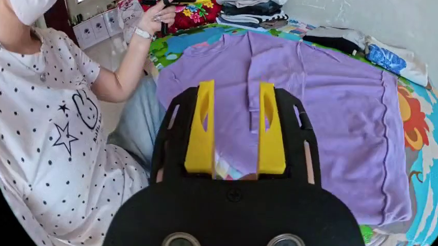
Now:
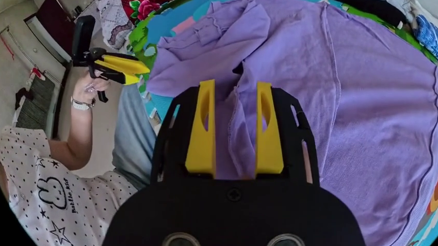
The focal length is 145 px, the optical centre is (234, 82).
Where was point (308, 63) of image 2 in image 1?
[288, 66]
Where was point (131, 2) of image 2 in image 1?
hidden
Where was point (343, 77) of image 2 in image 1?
[309, 72]
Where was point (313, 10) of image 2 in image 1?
[292, 44]
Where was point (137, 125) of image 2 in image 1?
[145, 113]
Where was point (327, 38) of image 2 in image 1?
[299, 57]
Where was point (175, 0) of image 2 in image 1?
[190, 30]
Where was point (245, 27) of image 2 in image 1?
[249, 49]
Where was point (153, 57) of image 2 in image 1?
[176, 60]
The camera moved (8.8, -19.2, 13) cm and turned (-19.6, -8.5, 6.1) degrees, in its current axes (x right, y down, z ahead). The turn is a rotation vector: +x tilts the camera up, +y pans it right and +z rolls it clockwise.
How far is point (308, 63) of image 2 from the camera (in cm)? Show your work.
Same point in image 1: (288, 66)
Lens distortion: too large to triangulate
Depth by eye ~ 27.3 cm
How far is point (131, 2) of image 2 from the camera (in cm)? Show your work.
Same point in image 1: hidden, so can't triangulate
Depth by eye ~ 56.1 cm
